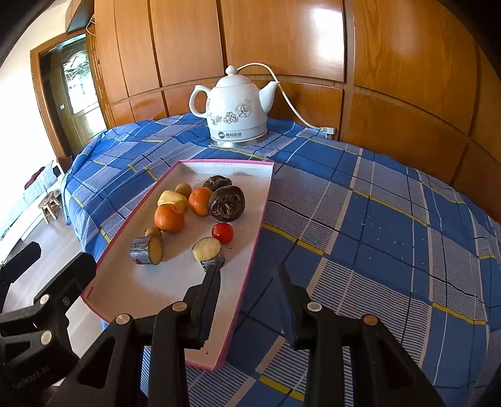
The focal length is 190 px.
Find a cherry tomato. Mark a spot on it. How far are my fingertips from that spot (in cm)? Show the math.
Where the fingertips would meet: at (248, 271), depth ≈ 12.9 cm
Cherry tomato: at (222, 232), depth ≈ 21.9 cm
Ahead = object depth - fingertip depth = 21.9 - 12.9 = 9.0 cm
Right of the fingertips ≈ -2.9 cm
Down from the fingertips ≈ -2.0 cm
Straight-line distance = √(ahead² + right² + down²) = √(9.0² + (-2.9)² + (-2.0)²) = 9.7 cm
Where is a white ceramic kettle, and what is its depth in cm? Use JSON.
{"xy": [236, 114], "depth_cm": 37.5}
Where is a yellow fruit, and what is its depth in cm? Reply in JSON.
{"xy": [171, 199], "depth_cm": 26.3}
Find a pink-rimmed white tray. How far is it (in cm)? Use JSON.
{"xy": [150, 291], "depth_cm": 19.0}
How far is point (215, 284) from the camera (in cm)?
10.0
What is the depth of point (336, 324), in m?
0.065
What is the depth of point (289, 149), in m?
0.399
